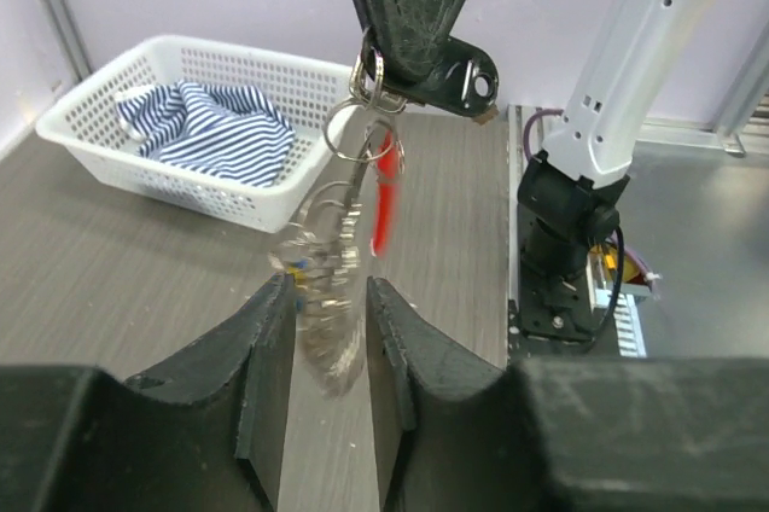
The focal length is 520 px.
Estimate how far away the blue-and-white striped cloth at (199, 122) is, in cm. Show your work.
True span ~ 24.6 cm
Endpoints: (116, 102), (290, 145)
Span in the image = sqrt((290 - 116)**2 + (145 - 102)**2) = 179 px
Distance = focal length * true span / span in the image = 520 * 24.6 / 179 = 71.5 cm
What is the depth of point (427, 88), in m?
0.15
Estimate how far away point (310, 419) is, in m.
0.46
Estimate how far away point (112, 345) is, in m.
0.52
